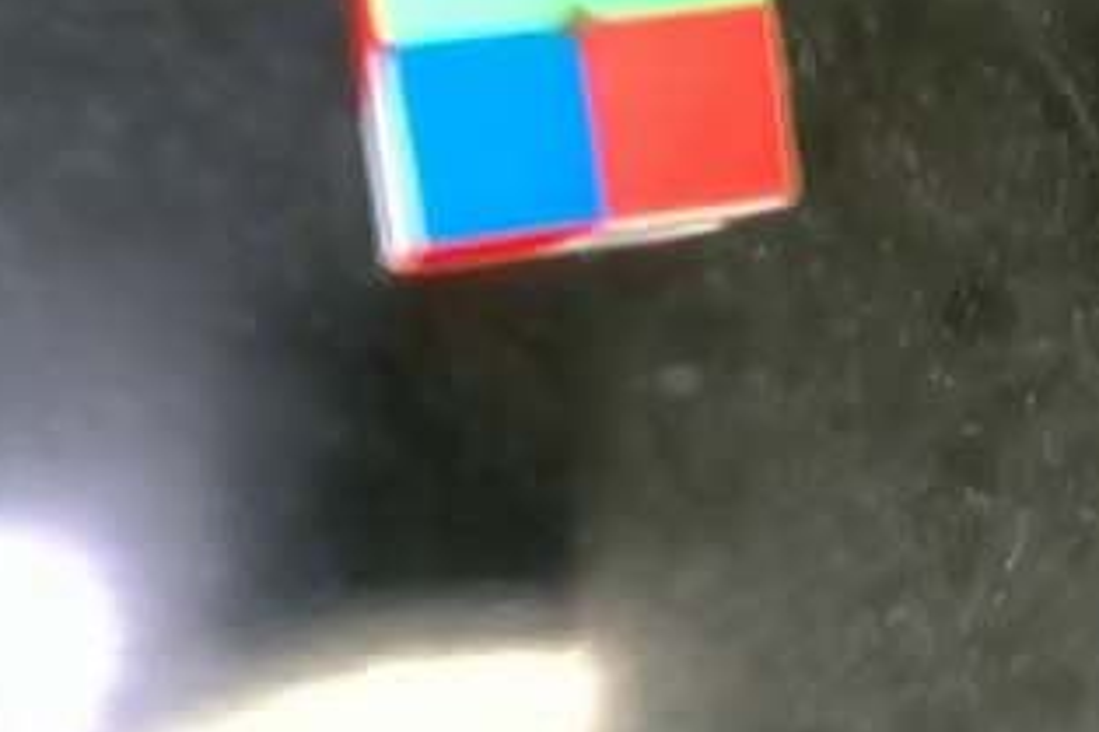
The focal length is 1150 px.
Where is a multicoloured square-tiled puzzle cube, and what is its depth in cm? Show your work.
Location: (572, 57)
Edge pixels: (361, 53), (771, 1)
Size in pixels = √((771 − 361)² + (53 − 1)²) = 413 px
Physical size ≈ 5.2 cm
Depth = focal length × physical size ÷ size in pixels = 1150 × 5.2 ÷ 413 = 14.5 cm
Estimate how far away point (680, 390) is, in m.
0.197
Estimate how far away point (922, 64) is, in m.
0.199
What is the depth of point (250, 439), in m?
0.187
